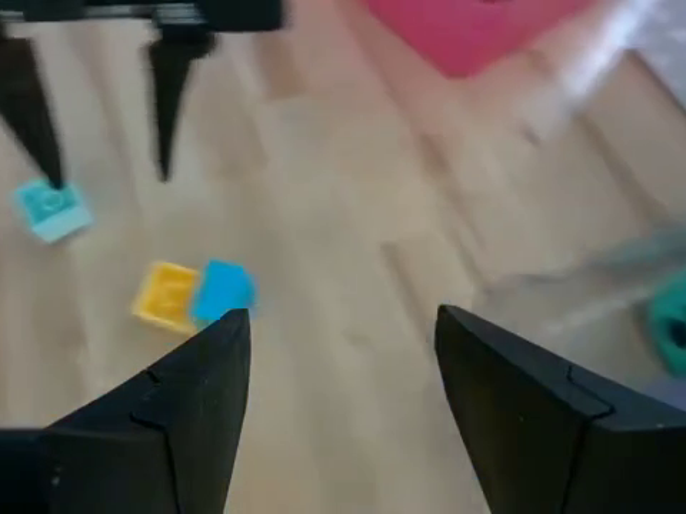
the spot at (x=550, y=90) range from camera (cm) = 33.9
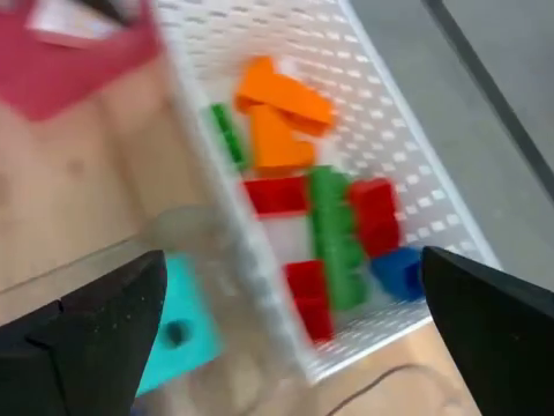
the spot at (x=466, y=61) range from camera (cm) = 149.3
